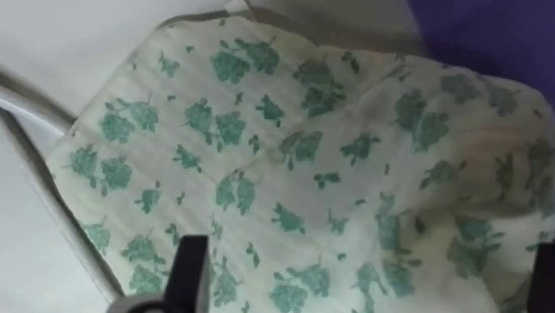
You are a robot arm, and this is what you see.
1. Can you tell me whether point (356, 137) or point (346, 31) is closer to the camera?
Point (356, 137)
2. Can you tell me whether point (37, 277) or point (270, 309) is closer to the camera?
Point (270, 309)
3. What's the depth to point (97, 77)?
26.4 cm
